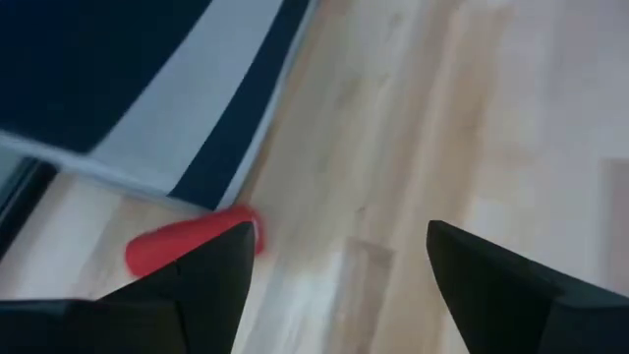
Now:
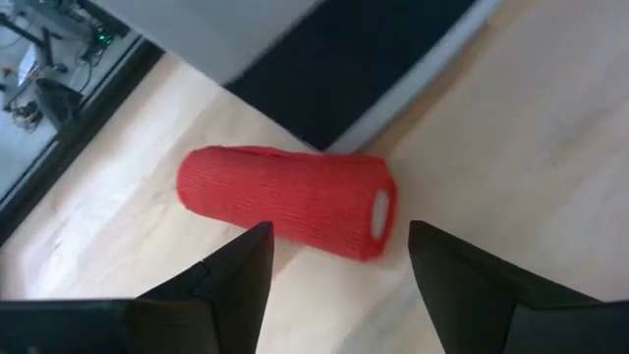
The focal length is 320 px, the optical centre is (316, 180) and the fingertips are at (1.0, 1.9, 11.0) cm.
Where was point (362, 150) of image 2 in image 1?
[235, 203]
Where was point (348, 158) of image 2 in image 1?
[229, 210]
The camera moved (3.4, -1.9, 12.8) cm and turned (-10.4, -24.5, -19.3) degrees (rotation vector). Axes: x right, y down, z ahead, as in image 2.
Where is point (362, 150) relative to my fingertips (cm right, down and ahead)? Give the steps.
Same point in image 1: (235, 203)
Lens distortion: small, but the point shifts too little to triangulate reliably
Depth ~ 16.6 cm
Right of the camera = (x - centre x) * depth / focal length = (362 - 316) * 16.6 / 320 = 2.4 cm
Down from the camera = (y - centre y) * depth / focal length = (150 - 180) * 16.6 / 320 = -1.6 cm
From the fingertips = (right, down, depth) - fingertips = (2.4, -1.6, 16.6) - (1.0, 1.9, 11.0) = (1.4, -3.5, 5.6) cm
Between the fingers? no
